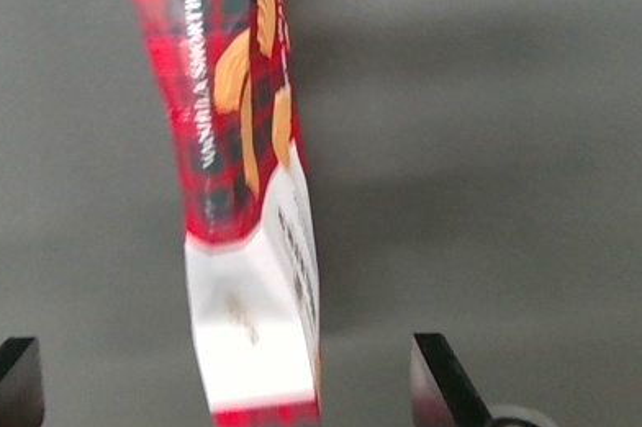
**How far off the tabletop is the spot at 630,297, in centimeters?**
Its height is 0.0 cm.

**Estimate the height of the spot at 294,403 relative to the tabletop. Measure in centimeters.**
It's 9.9 cm up.

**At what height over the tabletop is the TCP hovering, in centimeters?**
I'd estimate 15.0 cm.

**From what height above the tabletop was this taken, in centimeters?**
It's 28.9 cm up.

